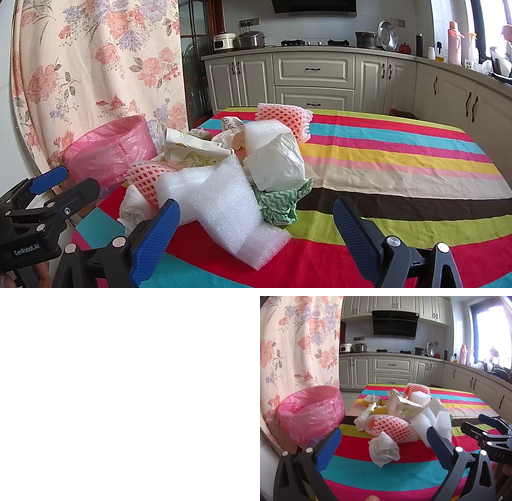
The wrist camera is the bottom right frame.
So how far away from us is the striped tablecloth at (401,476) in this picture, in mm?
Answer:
153 mm.
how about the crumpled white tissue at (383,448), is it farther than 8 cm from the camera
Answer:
yes
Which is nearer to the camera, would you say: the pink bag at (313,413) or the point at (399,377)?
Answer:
Should be the pink bag at (313,413).
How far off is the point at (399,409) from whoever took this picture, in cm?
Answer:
23 cm, roughly.
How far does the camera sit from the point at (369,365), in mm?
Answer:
Maybe 1777 mm.
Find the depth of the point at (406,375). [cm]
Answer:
Maybe 180 cm.
